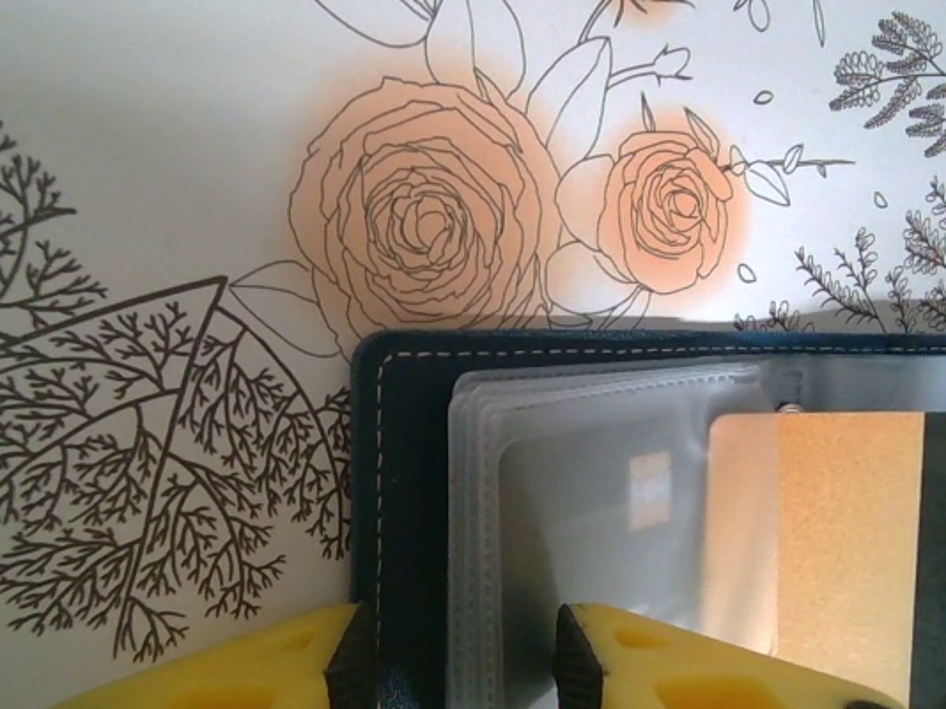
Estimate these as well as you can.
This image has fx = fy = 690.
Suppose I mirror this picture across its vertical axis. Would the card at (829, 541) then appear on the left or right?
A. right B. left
B. left
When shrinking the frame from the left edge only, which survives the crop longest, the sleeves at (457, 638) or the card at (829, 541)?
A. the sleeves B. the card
B. the card
